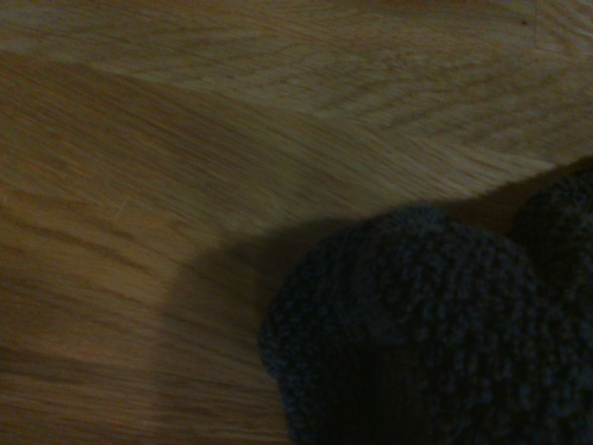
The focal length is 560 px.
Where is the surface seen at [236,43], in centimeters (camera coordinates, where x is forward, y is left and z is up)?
(21.1, 2.3, 6.5)

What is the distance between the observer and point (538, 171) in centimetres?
21.1

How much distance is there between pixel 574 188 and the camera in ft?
0.635

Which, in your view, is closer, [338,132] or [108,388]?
[108,388]

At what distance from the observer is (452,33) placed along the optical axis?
22.4 cm

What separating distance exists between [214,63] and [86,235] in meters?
0.077

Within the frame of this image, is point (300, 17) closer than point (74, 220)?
No

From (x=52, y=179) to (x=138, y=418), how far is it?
0.082 m

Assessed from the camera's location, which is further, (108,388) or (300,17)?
(300,17)

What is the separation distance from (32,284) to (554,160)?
18.7cm

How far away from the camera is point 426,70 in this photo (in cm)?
21.8

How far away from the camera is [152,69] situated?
203mm

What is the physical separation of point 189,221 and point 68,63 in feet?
0.236

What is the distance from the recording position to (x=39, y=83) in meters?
0.196

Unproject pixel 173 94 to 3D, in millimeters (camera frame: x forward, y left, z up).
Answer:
(201, 44, 44)

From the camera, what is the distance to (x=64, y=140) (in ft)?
0.626

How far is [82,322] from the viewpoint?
0.175m

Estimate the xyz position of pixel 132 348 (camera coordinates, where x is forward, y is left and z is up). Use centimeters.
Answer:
(17.4, 5.1, -4.0)

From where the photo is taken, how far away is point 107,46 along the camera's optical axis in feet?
0.667

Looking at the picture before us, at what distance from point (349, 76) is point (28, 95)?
11.4cm

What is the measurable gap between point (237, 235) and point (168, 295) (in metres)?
0.030
